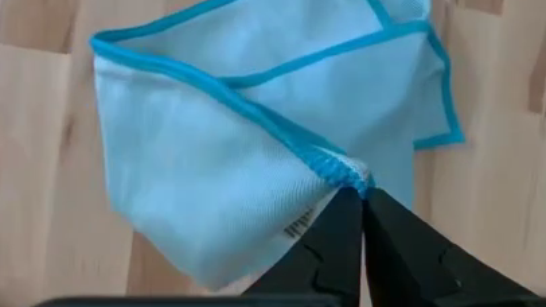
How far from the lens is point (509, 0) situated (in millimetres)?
282

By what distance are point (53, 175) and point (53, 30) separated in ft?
0.260

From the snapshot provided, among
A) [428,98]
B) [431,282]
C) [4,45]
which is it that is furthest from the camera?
[428,98]

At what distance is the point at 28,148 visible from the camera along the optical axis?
0.253 m

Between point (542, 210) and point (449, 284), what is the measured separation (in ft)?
0.969

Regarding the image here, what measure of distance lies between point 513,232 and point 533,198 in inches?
1.14

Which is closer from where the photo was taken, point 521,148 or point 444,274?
point 444,274

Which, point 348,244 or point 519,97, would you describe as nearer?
point 348,244

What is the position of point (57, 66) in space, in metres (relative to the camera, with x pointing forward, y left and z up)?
(0.251, 0.116, 0.048)

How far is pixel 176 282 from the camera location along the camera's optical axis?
268mm

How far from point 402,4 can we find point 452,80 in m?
0.063

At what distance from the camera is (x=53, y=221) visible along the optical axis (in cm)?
25.7

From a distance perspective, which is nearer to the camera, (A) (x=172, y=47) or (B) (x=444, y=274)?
(B) (x=444, y=274)

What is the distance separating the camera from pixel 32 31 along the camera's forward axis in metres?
0.248

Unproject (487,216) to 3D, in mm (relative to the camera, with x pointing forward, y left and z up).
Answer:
(292, -151, -44)

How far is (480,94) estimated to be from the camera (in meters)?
0.284

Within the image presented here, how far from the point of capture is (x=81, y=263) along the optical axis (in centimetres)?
26.1

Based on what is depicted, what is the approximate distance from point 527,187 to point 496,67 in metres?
0.090

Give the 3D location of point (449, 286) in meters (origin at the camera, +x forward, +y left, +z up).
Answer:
(0.059, -0.025, -0.019)

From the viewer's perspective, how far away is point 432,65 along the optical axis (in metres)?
0.272

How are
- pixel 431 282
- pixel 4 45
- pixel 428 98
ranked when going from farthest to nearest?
pixel 428 98 → pixel 4 45 → pixel 431 282

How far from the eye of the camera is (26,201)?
10.02 inches

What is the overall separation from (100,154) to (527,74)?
0.933 feet
